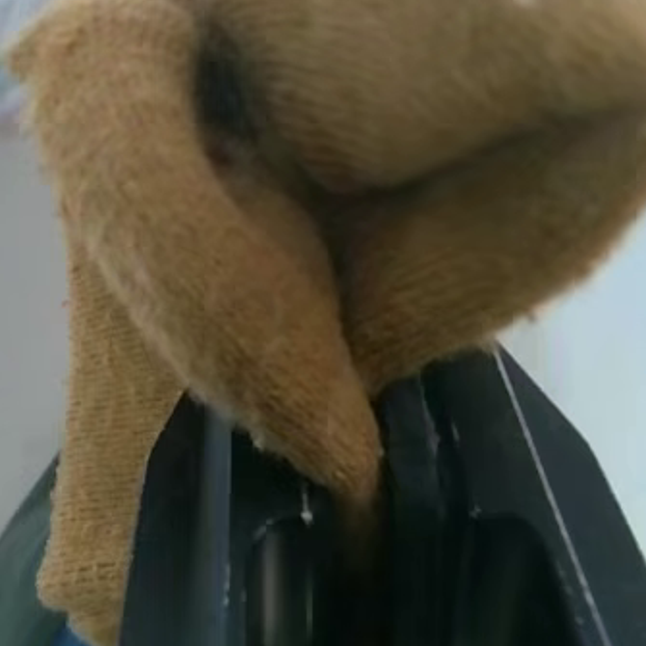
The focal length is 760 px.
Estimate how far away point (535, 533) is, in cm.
5.6
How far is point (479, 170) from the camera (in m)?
0.063
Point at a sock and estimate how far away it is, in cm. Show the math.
Pixel: (363, 159)
Edges: (46, 8), (427, 363)
Apparent size = sqrt((427 - 46)^2 + (363 - 8)^2) = 521 px
True size ≈ 4.7 cm
Depth = focal length * true size / apparent size = 760 * 4.7 / 521 = 6.9 cm
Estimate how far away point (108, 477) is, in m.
0.092
